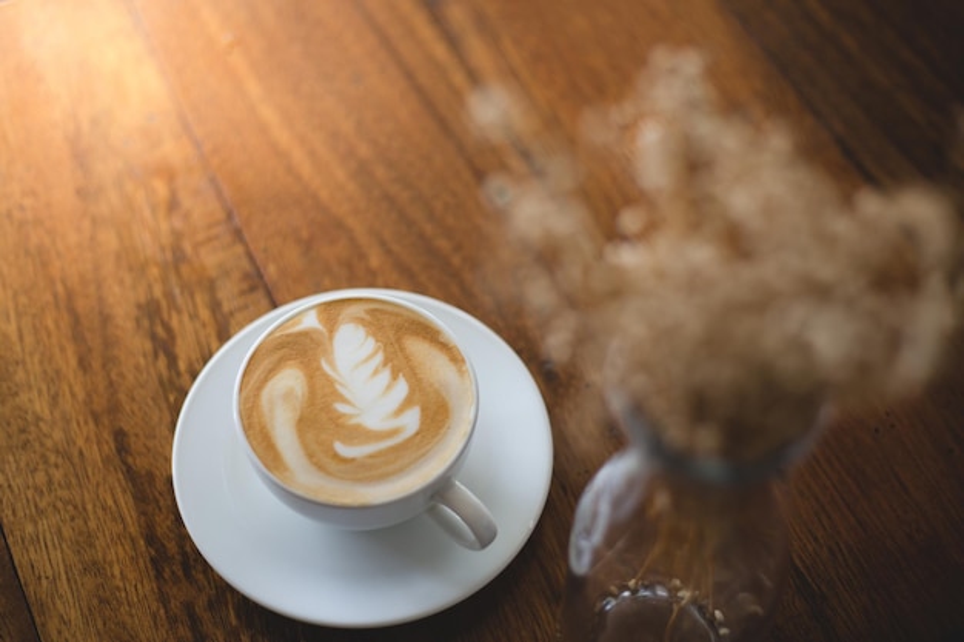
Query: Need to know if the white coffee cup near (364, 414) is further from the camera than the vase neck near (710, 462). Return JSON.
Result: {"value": true}
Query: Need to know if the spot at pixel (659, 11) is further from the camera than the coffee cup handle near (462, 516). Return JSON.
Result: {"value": true}
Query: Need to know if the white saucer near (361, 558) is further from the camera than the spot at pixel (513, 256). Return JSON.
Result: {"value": false}
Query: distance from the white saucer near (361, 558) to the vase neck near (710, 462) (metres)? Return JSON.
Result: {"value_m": 0.190}
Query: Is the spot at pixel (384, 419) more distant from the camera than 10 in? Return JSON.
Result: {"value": true}
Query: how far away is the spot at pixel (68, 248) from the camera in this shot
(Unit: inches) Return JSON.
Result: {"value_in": 27.5}
